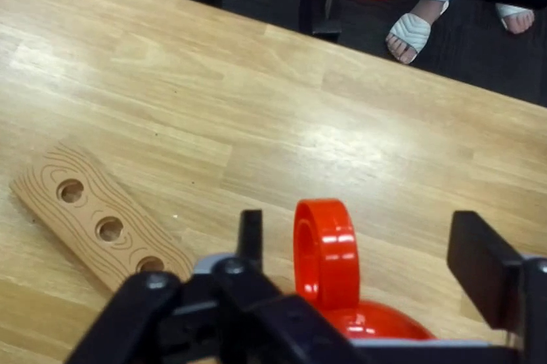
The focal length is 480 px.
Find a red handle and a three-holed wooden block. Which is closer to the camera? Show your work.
Red handle: at (326, 256), depth: about 16.6 cm
Three-holed wooden block: at (71, 194), depth: about 25.1 cm
Depths: 16.6 < 25.1
Closer: red handle
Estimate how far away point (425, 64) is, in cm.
114.8
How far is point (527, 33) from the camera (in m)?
1.214
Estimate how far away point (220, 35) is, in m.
0.302
